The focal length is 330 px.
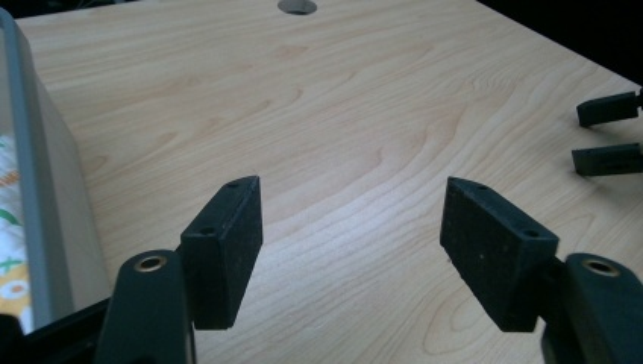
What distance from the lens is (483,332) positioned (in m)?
0.184

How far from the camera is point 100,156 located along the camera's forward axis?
0.777 feet

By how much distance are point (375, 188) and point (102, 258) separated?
0.179 meters

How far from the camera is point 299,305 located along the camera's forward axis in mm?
185

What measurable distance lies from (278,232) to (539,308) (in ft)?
0.526

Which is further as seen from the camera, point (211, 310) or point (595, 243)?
point (595, 243)

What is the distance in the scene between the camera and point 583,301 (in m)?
0.056

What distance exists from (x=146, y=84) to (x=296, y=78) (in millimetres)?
135

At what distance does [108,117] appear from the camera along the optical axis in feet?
0.858

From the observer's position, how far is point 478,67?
360mm

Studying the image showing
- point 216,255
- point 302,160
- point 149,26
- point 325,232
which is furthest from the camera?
point 149,26

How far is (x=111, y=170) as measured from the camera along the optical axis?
23.0 centimetres

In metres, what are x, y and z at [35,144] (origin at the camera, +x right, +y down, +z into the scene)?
(-0.112, -0.015, 0.127)

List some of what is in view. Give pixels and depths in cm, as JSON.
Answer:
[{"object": "cloth", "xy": [12, 257], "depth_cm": 14.8}]

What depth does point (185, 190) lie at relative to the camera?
225 millimetres

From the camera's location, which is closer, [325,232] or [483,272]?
[483,272]

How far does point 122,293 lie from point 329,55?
33.1cm

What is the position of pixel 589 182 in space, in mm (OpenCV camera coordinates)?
(217, 0, 265)
